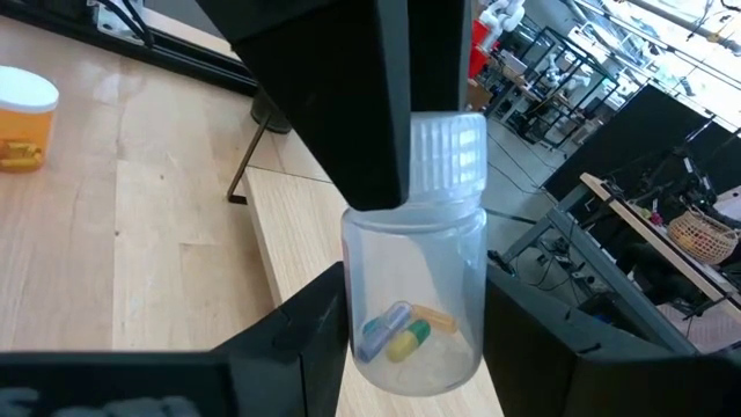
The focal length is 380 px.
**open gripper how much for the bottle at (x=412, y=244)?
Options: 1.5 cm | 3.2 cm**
3.2 cm

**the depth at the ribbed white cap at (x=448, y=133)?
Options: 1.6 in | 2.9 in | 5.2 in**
2.9 in

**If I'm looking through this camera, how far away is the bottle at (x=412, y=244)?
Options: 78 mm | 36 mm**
78 mm

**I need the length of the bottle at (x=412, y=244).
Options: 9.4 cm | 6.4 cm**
6.4 cm

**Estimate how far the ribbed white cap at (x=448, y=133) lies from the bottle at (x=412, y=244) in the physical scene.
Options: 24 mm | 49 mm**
24 mm

